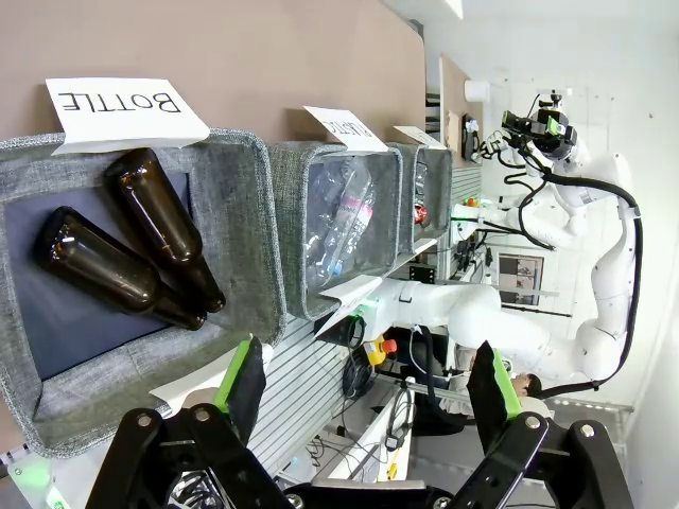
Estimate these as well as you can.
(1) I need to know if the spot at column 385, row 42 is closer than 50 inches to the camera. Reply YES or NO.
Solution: YES
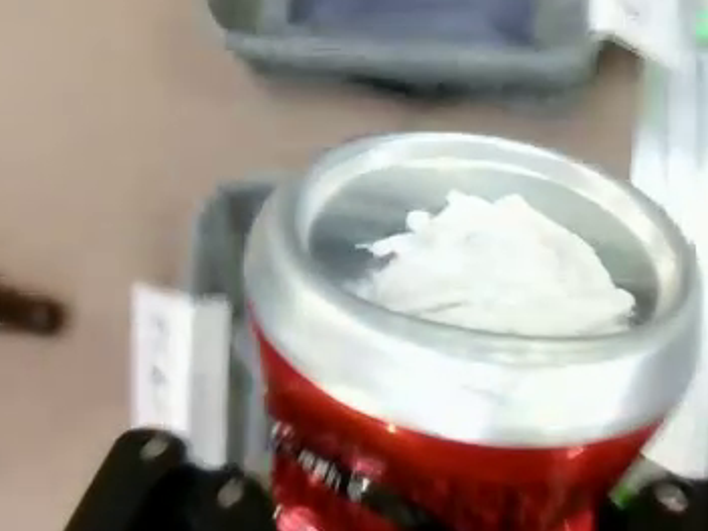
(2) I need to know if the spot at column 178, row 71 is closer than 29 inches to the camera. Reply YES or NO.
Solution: YES
